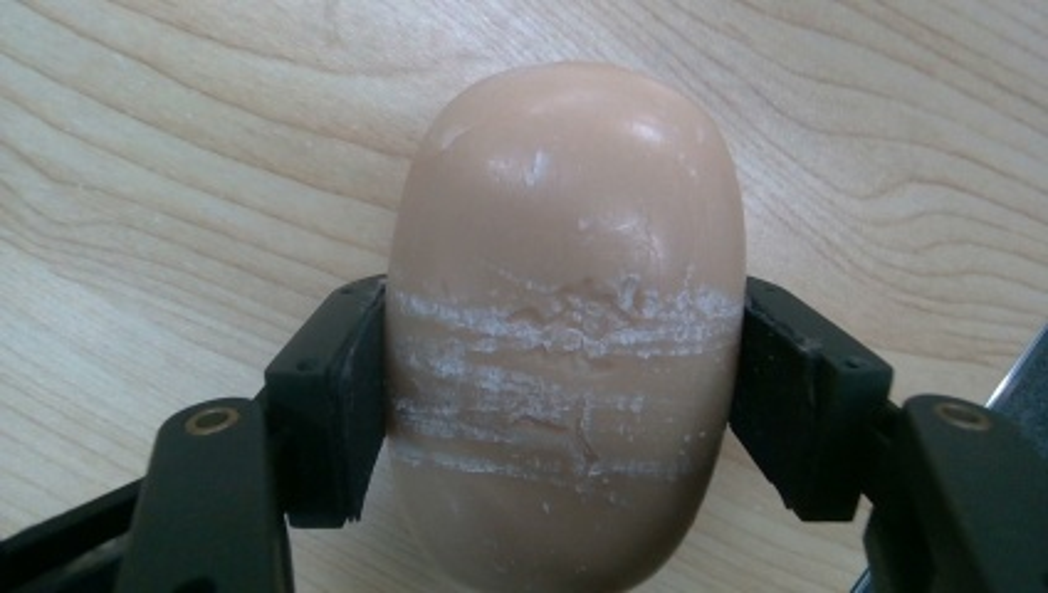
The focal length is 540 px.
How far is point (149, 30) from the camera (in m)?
0.11
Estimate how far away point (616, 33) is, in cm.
11.3
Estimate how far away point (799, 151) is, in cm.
11.9
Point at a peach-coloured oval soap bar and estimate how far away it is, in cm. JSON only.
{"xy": [569, 277], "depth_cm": 7.4}
